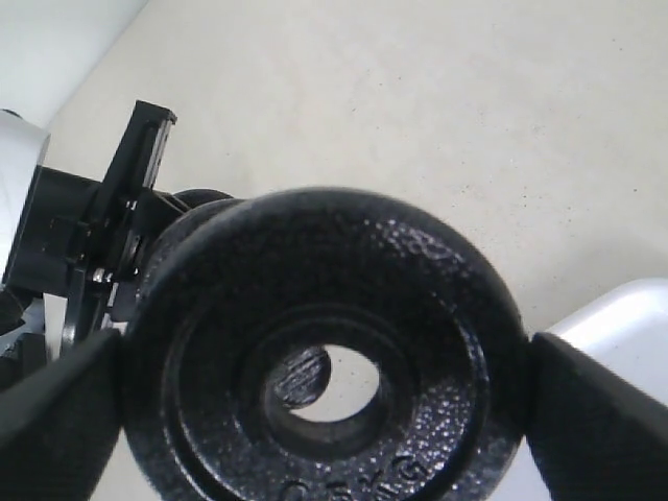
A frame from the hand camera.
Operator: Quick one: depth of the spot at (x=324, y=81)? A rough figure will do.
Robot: 49cm
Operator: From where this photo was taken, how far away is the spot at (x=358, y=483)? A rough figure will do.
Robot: 6cm
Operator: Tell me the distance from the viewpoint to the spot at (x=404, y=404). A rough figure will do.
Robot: 10cm
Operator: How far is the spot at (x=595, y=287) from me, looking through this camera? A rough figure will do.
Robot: 28cm
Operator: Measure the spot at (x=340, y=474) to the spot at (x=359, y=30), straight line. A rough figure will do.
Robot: 47cm
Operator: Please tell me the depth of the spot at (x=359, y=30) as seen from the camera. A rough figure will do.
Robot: 48cm
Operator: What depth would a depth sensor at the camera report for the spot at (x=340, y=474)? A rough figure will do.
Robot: 7cm
